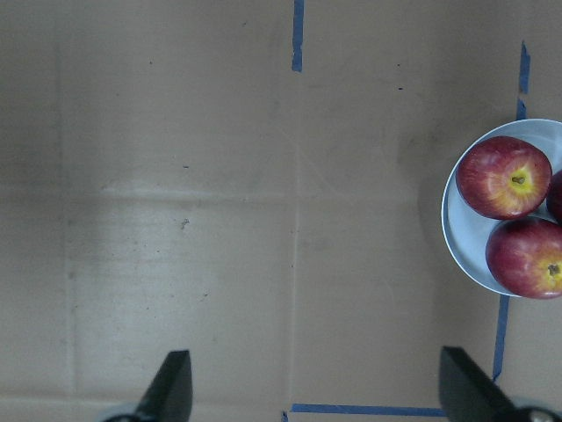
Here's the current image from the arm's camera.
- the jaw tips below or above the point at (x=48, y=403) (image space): above
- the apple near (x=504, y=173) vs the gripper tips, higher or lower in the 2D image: higher
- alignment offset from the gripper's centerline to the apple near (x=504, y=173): right: 183 millimetres; up: 73 millimetres
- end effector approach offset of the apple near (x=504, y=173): 205 millimetres
